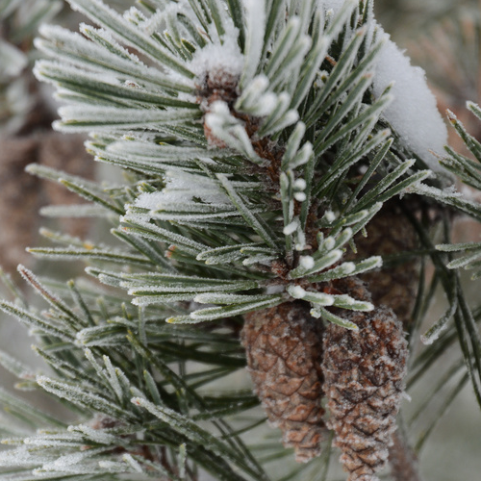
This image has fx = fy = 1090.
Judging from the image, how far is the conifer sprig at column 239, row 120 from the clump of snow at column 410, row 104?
0.054 m
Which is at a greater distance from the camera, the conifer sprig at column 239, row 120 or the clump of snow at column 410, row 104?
the clump of snow
